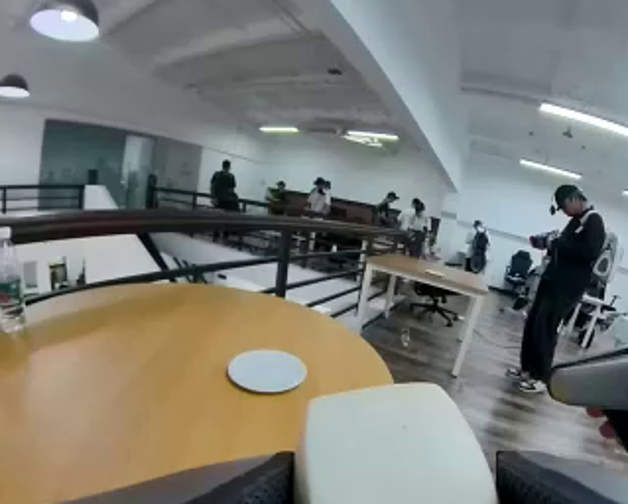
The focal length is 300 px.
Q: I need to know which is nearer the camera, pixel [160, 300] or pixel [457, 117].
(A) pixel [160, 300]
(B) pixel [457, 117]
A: A
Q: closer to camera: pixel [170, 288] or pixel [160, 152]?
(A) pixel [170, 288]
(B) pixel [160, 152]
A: A
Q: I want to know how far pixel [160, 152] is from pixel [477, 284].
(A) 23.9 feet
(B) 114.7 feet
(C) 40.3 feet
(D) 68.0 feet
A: A
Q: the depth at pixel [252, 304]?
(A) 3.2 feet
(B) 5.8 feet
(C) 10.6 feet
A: A
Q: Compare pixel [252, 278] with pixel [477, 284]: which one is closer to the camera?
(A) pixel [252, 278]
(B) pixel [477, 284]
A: B
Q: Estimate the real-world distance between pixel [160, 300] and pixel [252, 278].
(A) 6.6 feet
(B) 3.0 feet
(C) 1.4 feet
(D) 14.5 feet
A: D
